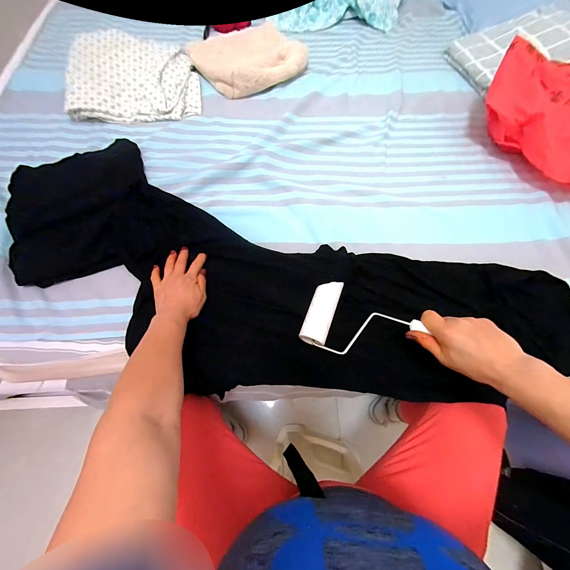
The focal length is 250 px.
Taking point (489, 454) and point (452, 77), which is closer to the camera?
point (489, 454)

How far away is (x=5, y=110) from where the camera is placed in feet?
2.169

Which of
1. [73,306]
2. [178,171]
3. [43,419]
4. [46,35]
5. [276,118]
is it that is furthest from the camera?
[43,419]

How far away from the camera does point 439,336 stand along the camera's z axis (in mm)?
344

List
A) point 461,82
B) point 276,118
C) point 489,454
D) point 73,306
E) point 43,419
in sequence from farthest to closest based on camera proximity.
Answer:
1. point 43,419
2. point 461,82
3. point 276,118
4. point 73,306
5. point 489,454

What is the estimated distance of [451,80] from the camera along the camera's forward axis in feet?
2.388

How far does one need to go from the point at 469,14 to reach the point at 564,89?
0.601m

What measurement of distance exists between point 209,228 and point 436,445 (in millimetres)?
577

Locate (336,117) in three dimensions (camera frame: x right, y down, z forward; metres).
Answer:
(0.139, -0.452, 0.665)

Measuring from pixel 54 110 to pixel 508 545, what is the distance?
1772 mm

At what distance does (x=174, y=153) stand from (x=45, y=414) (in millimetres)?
1216

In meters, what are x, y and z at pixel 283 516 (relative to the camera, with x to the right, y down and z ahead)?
(-0.001, 0.238, 0.252)

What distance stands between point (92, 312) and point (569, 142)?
3.355 feet

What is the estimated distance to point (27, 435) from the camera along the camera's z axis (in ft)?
3.290

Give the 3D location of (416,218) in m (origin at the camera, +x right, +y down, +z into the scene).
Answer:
(0.297, -0.151, 0.556)

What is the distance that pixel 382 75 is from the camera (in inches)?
29.42

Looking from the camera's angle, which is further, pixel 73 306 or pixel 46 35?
pixel 46 35

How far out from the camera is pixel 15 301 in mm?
452

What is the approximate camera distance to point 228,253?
0.487 m

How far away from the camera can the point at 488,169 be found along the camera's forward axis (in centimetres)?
59.9

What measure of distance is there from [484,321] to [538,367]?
0.072 m

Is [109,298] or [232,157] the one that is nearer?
[109,298]

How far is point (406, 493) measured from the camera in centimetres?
40.3
